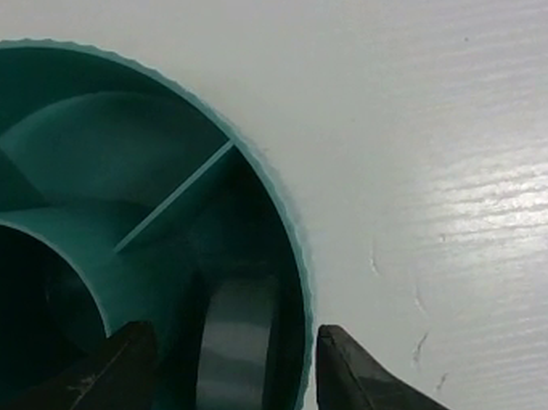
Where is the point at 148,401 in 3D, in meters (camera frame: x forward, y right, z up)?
(0.137, -0.028, -0.044)

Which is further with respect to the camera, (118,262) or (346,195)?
(346,195)

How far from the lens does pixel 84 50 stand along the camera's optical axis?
0.538 ft

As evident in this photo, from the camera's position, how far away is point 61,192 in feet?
0.76

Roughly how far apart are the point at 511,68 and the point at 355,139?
0.06m

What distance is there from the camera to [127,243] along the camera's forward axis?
16.1 cm

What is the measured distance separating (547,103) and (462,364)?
10.5cm

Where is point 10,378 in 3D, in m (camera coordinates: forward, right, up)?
(0.189, -0.082, -0.054)

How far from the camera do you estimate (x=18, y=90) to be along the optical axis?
20.0 centimetres

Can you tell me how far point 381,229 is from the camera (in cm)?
24.9

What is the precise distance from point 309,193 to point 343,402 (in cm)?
16.0

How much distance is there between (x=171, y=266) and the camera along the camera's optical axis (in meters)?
0.20

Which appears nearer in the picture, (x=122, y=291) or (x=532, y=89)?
(x=122, y=291)

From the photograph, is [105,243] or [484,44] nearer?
[105,243]

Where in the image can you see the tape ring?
[237, 370]

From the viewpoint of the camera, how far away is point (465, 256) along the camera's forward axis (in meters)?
0.25

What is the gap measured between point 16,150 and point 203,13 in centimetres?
9.0

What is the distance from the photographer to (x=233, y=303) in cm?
18.4
